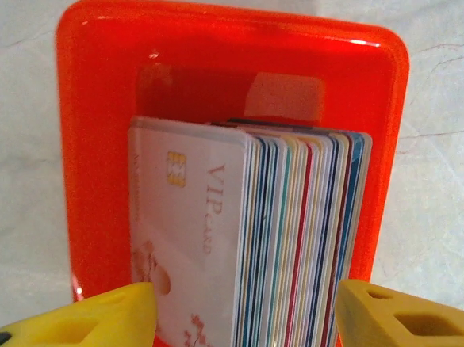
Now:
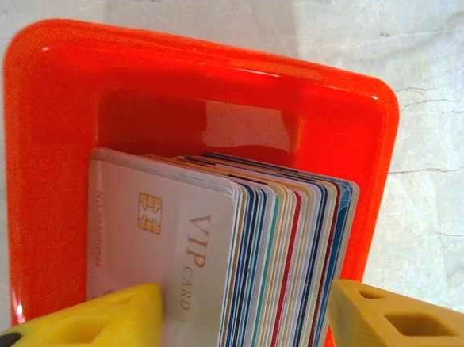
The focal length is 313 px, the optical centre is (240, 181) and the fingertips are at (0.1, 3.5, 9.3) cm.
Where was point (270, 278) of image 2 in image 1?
[286, 226]
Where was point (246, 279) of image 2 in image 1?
[262, 226]
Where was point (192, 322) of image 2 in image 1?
[213, 265]
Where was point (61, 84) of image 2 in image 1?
[100, 57]
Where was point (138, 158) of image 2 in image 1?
[167, 121]
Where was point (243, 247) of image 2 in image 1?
[258, 195]
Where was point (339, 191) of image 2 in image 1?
[351, 142]
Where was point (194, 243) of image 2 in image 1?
[212, 192]
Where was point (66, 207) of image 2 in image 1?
[110, 171]
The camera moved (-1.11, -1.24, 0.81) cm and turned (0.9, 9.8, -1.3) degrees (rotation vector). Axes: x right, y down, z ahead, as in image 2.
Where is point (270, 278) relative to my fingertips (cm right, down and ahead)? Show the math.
In image 1: (286, 226)
Lens distortion: small
With the camera's turn undone = (286, 226) rotated by (-0.9, -9.8, 1.3) degrees = (231, 231)
Shift in y = 231 - 278 = -47 px
Pixels from centre = 231 - 181 = 50 px
Depth = (focal length * move down - pixels from centre * move ahead) / shift = (313 * (-1.24) - 50 * 0.81) / (-47) = (-388.12 - 40.5) / (-47) = -428.62 / (-47) = 9.1 cm
Right of the camera = (x - centre x) * depth / focal length = (270 - 240) * 9.1 / 313 = 0.9 cm
Down from the camera = (y - centre y) * depth / focal length = (278 - 181) * 9.1 / 313 = 2.8 cm
Offset = (right, down, depth) - fingertips = (0.9, 2.8, 9.1) - (0.1, 3.5, 9.3) = (0.8, -0.7, -0.2) cm
Is that point where the fingertips would close? yes
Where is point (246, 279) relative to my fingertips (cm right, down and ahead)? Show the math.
In image 1: (262, 226)
Lens distortion: small
With the camera's turn undone = (262, 226) rotated by (-0.9, -9.8, 1.3) degrees = (207, 231)
Shift in y = 231 - 279 = -48 px
Pixels from centre = 231 - 181 = 50 px
Depth = (focal length * move down - pixels from centre * move ahead) / shift = (313 * (-1.24) - 50 * 0.81) / (-48) = (-388.12 - 40.5) / (-48) = -428.62 / (-48) = 8.9 cm
Right of the camera = (x - centre x) * depth / focal length = (246 - 240) * 8.9 / 313 = 0.2 cm
Down from the camera = (y - centre y) * depth / focal length = (279 - 181) * 8.9 / 313 = 2.8 cm
Offset = (right, down, depth) - fingertips = (0.2, 2.8, 8.9) - (0.1, 3.5, 9.3) = (0.1, -0.7, -0.4) cm
Is that point where the fingertips would close? yes
